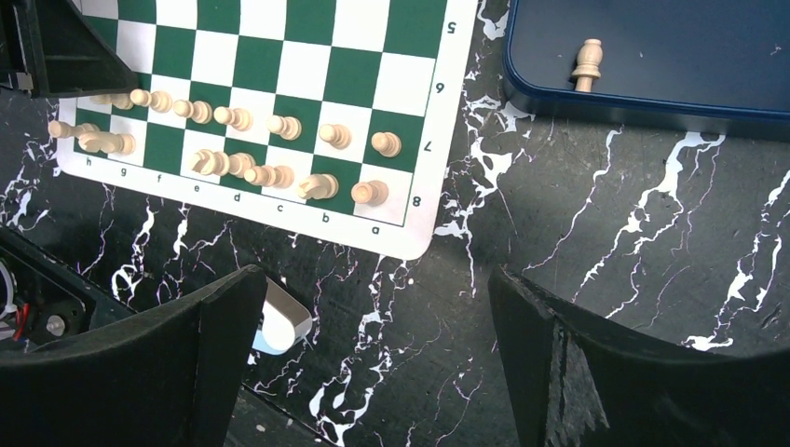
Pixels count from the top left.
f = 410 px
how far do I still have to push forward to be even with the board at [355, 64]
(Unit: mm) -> 176
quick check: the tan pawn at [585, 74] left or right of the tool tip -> right
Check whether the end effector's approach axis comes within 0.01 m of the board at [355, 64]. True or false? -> false
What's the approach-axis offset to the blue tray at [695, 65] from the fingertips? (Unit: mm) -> 126
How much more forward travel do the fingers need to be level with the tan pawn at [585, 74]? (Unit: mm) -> 124
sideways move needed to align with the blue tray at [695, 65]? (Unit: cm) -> right 17.5
